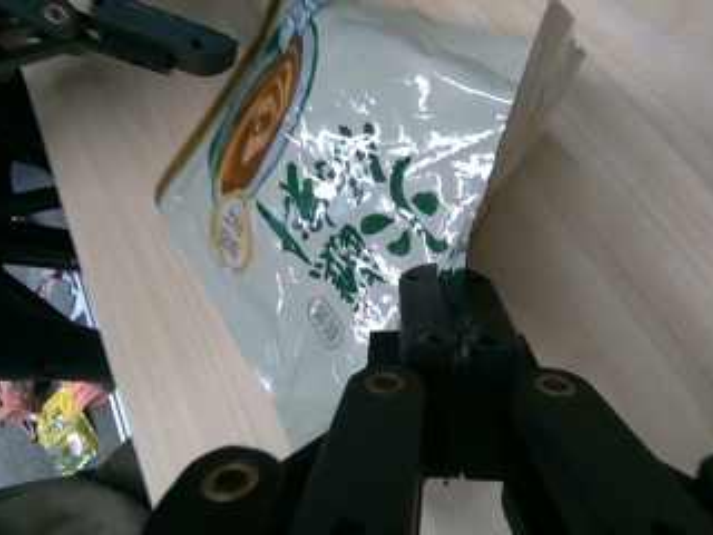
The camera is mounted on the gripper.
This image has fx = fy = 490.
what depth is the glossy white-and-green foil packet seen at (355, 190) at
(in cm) The depth is 14.1cm.
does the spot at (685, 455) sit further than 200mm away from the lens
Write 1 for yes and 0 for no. 0
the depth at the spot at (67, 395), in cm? Somewhere near 125.7cm.
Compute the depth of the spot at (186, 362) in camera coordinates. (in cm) Close to 19.8cm.
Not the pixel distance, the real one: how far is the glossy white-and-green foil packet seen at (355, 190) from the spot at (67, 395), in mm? Straight line: 1369mm.
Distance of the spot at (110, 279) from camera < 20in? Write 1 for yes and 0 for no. 1
